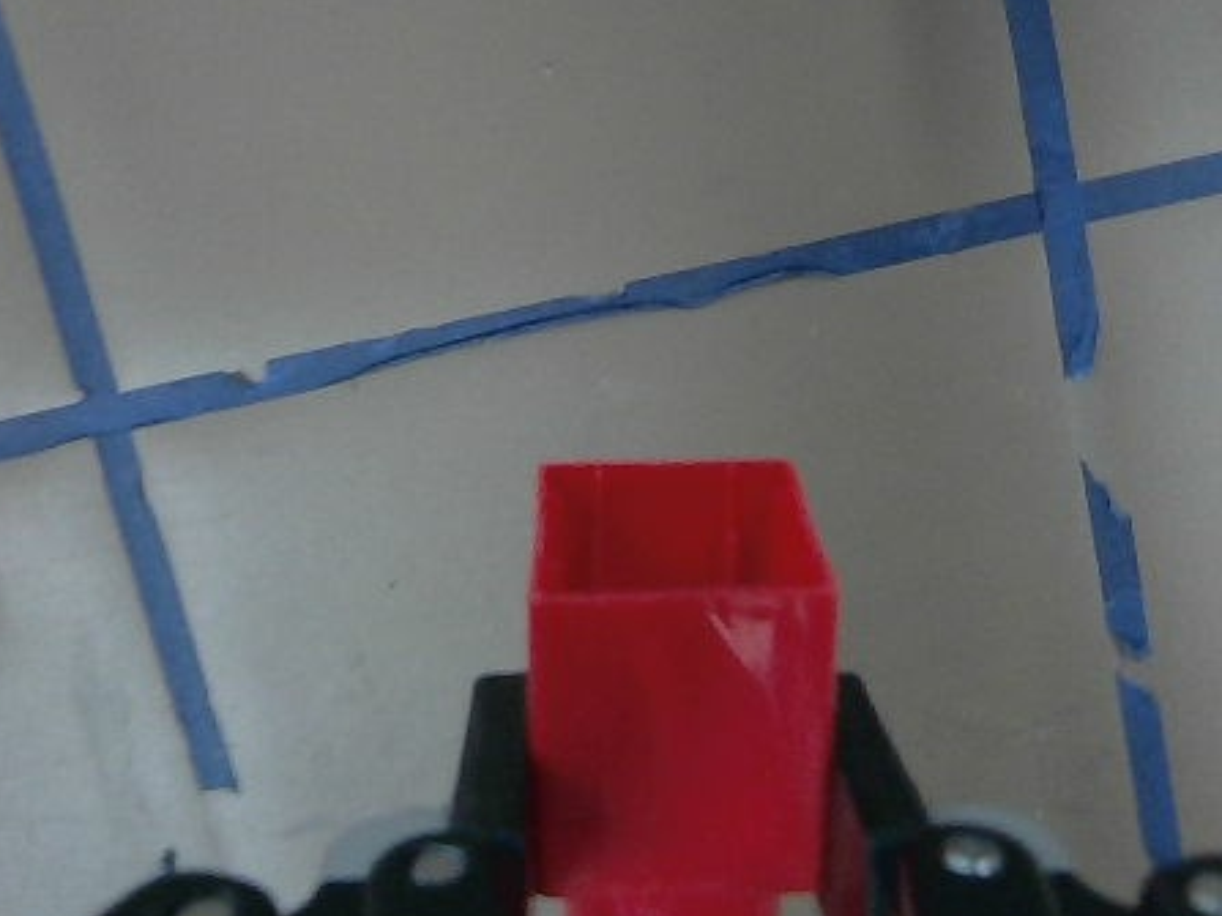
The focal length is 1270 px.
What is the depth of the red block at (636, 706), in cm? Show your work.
True size ~ 3.2 cm
Edges: (528, 706), (832, 706)
Apparent size = 832 - 528 = 304 px
Distance from the camera = focal length * true size / apparent size = 1270 * 3.2 / 304 = 13.4 cm
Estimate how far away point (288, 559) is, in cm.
31.1
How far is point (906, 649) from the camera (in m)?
0.318
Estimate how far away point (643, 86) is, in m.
0.290
